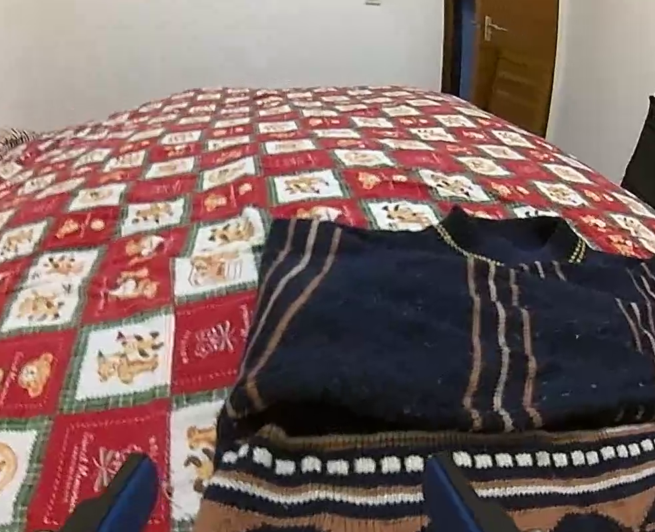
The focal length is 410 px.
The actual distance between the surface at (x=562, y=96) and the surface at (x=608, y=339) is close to 284.3 centimetres.
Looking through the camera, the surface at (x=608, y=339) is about 24.2 centimetres away.
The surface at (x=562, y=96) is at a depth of 233.1 centimetres.
